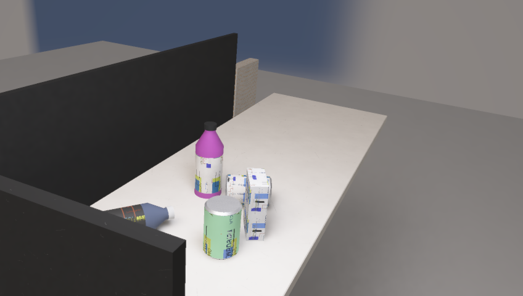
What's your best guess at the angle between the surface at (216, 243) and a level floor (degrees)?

90 degrees

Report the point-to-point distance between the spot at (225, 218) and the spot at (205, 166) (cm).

25 centimetres

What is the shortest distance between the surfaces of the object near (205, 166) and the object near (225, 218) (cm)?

17 centimetres

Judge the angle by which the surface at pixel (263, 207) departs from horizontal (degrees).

90 degrees

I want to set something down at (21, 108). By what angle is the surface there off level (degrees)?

90 degrees

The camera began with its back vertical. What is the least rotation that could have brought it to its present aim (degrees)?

23 degrees

